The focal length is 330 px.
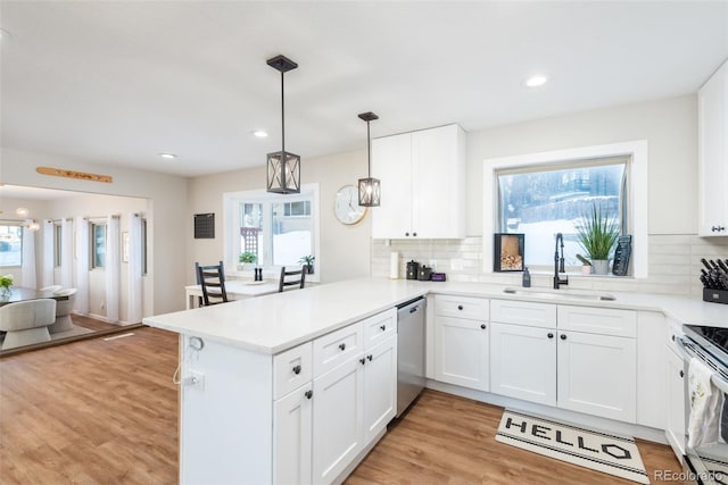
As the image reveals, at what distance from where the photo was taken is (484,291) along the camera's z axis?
2.72 m

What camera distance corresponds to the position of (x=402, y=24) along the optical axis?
5.42ft

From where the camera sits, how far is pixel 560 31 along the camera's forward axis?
171 cm

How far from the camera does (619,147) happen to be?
263cm

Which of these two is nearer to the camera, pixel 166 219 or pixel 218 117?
pixel 218 117

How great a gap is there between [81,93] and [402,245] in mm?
2963

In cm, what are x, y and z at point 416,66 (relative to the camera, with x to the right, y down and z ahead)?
(33, -110, 205)

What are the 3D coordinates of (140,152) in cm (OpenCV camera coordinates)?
(-269, -108, 396)

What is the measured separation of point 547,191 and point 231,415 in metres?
3.08

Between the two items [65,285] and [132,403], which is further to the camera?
[65,285]

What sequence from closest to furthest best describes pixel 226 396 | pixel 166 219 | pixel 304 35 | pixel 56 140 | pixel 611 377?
1. pixel 226 396
2. pixel 304 35
3. pixel 611 377
4. pixel 56 140
5. pixel 166 219

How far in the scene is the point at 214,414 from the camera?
1.50 m

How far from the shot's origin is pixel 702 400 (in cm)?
138

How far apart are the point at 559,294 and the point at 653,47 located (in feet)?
5.56

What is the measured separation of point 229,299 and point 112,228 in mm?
3896

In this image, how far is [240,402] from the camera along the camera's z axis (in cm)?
141

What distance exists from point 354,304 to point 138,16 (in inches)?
74.0

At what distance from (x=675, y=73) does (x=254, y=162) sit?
4277mm

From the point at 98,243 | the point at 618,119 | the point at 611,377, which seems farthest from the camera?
the point at 98,243

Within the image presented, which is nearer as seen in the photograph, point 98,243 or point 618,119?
point 618,119

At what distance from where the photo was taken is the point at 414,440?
2.20m

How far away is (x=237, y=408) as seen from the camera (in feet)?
4.67

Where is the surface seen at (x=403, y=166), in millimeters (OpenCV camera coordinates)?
(389, -755, 3260)
